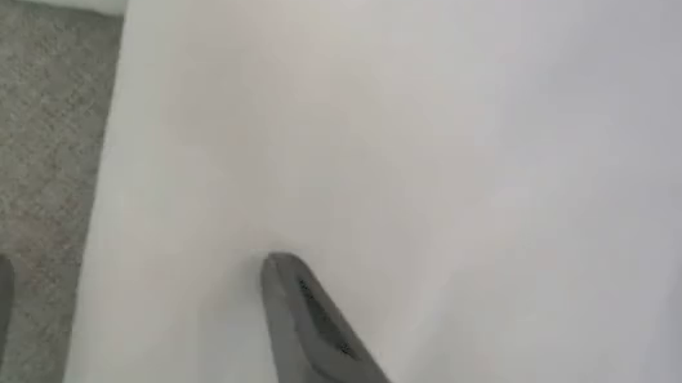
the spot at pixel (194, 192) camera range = 116 mm
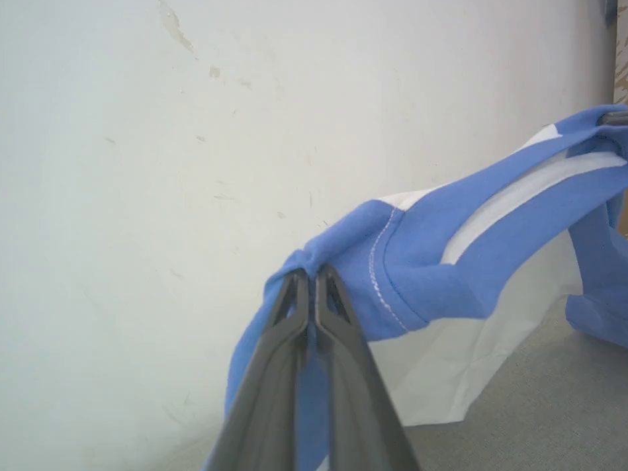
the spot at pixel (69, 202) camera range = 461 mm
